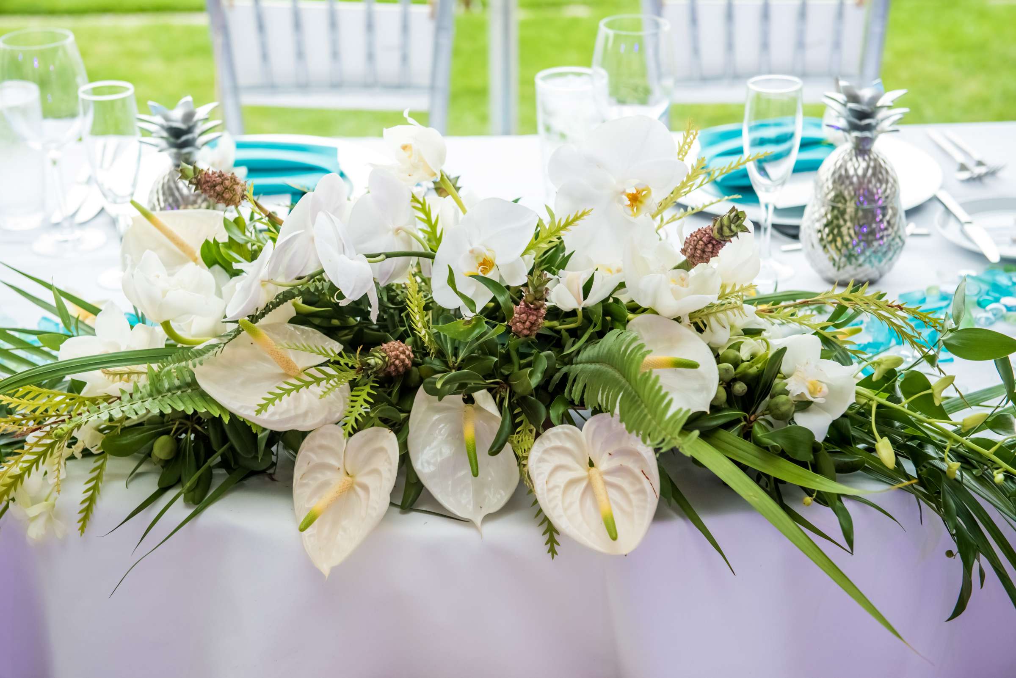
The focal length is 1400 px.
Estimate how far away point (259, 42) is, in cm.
221.8
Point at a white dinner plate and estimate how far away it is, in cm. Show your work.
Pixel: (804, 182)
Edges: (684, 204), (940, 167)
Span in the image = sqrt((940 - 684)**2 + (204 - 167)**2) = 259 px
True span ~ 29.9 cm
Distance from the camera = focal length * true span / span in the image = 1400 * 29.9 / 259 = 161.6 cm
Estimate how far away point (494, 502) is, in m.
1.028
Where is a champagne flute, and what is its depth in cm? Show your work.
Pixel: (780, 146)
Edges: (768, 282), (774, 75)
Span in the image = sqrt((774 - 768)**2 + (282 - 75)**2) = 207 px
True span ~ 20.9 cm
Distance from the camera = focal length * true span / span in the image = 1400 * 20.9 / 207 = 141.4 cm
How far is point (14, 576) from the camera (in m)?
1.083
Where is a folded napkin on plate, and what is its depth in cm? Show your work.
Pixel: (733, 148)
Edges: (706, 162), (832, 145)
Span in the image = sqrt((832 - 706)**2 + (162 - 145)**2) = 127 px
True span ~ 15.2 cm
Distance from the camera = focal length * true span / span in the image = 1400 * 15.2 / 127 = 167.6 cm
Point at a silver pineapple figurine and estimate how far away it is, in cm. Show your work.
Pixel: (856, 192)
Edges: (847, 281), (876, 80)
Span in the image = sqrt((876 - 847)**2 + (281 - 80)**2) = 203 px
True span ~ 20.5 cm
Distance from the camera = focal length * true span / span in the image = 1400 * 20.5 / 203 = 141.4 cm
